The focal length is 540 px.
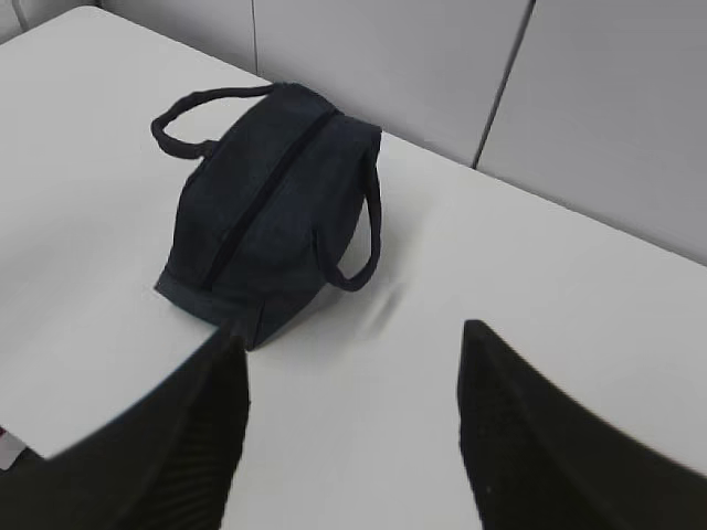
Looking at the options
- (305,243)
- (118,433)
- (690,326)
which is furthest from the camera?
(690,326)

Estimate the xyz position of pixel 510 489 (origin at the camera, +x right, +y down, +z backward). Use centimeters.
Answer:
(2.5, 4.0, -8.9)

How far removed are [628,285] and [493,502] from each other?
0.624 m

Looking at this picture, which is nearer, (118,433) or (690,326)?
(118,433)

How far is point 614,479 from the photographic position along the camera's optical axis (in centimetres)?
6.5

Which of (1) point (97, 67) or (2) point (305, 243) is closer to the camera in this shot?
(2) point (305, 243)

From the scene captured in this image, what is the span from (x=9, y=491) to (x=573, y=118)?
2.183 feet

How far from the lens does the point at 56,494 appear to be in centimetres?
6.2

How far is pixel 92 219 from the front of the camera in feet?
2.109

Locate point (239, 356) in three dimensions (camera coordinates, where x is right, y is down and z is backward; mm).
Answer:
(-23, 22, -108)

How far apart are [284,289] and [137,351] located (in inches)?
6.86

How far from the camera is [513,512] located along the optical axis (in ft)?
0.290

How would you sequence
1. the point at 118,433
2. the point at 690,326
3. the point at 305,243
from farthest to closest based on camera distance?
the point at 690,326
the point at 305,243
the point at 118,433

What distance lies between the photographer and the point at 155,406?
85 millimetres

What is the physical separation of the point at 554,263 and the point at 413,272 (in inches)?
6.85

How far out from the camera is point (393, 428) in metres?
0.521

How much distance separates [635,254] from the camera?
2.221ft

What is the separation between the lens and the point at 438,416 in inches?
20.89

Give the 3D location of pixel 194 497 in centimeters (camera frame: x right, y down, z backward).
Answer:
(-2.5, 3.9, -8.4)

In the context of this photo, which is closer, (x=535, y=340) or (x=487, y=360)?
(x=487, y=360)

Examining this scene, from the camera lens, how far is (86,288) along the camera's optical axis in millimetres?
586

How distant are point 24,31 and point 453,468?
0.907m

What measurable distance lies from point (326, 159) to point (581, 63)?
0.314 m
